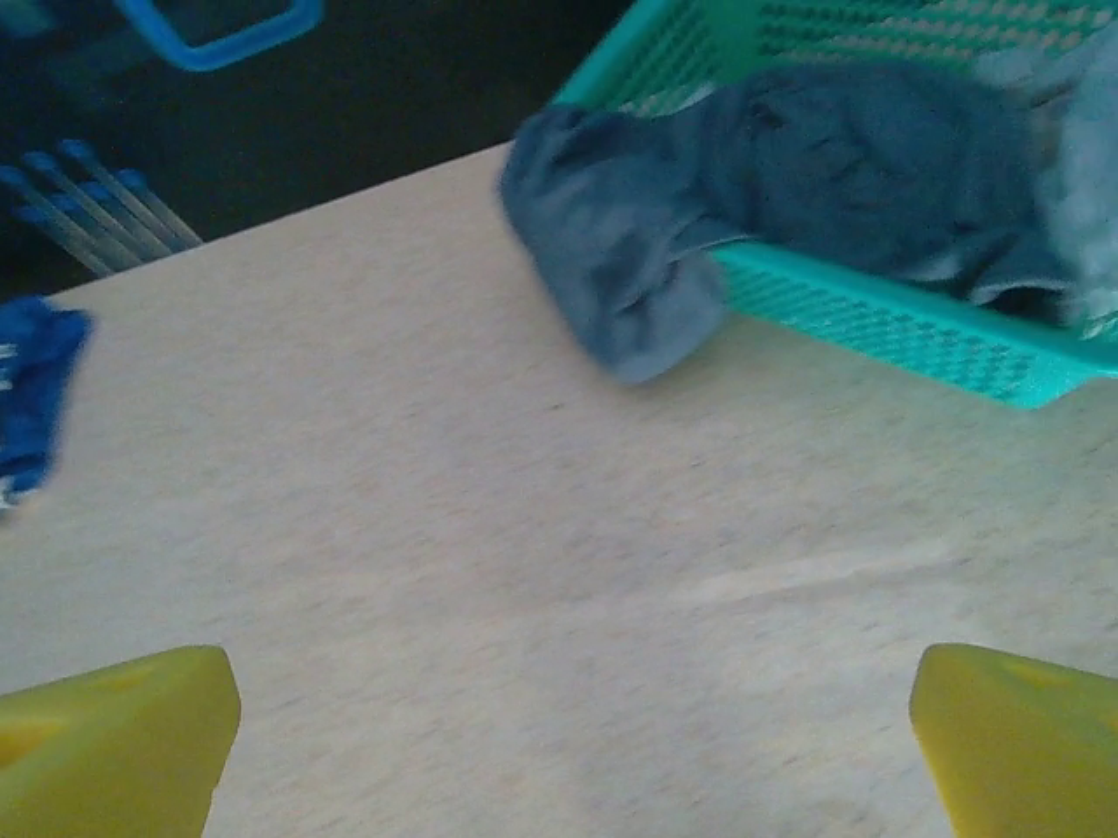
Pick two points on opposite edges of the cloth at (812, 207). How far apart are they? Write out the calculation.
True size ≈ 26.0 cm
Endpoints: (529, 252), (1032, 173)
Size in the image = √((1032 − 529)² + (252 − 173)²) = 509 px
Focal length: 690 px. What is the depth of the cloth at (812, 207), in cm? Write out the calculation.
Distance = focal length × true size ÷ size in the image = 690 × 26.0 ÷ 509 = 35.2 cm
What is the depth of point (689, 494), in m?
0.394
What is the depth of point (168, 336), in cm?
61.1
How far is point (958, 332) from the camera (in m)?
0.305
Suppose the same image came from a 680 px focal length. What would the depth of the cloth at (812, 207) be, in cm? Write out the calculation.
Distance = focal length × true size ÷ size in the image = 680 × 26.0 ÷ 509 = 34.7 cm
